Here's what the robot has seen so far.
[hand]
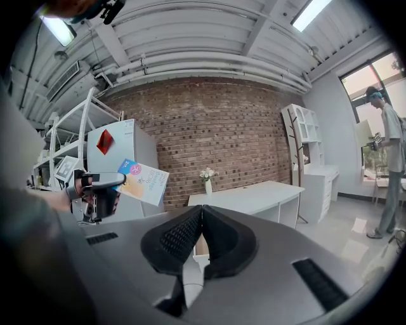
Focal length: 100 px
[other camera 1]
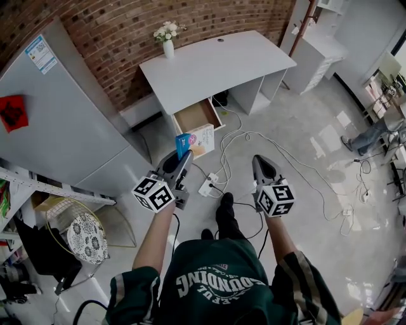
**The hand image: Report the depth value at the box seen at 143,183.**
0.20 m

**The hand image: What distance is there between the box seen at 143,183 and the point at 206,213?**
0.18 m

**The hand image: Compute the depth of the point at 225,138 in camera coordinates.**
1.24 m

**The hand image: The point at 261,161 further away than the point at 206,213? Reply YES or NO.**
YES

